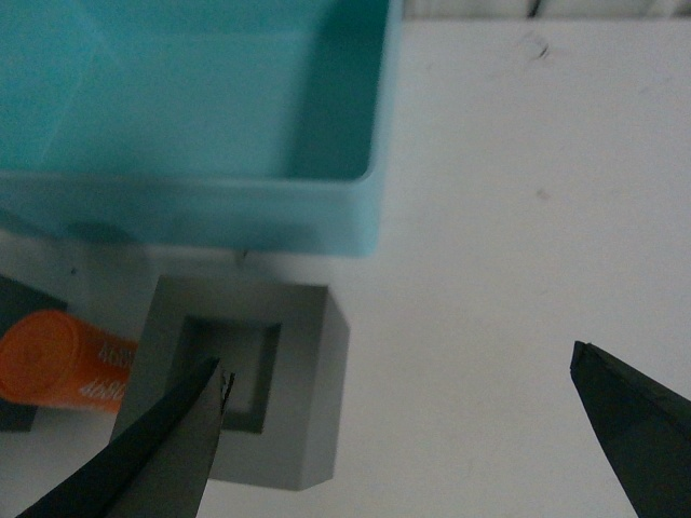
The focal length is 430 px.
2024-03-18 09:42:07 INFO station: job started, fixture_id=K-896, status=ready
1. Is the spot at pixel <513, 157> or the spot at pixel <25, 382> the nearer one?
The spot at pixel <25, 382>
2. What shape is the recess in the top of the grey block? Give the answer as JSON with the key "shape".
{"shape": "square"}
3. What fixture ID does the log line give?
K-896
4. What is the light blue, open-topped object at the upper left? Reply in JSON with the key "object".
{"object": "plastic bin"}
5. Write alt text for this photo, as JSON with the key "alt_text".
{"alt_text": "A wrist camera view of a white tabletop with a container, a few small objects and dark gripper fingers at the edges."}
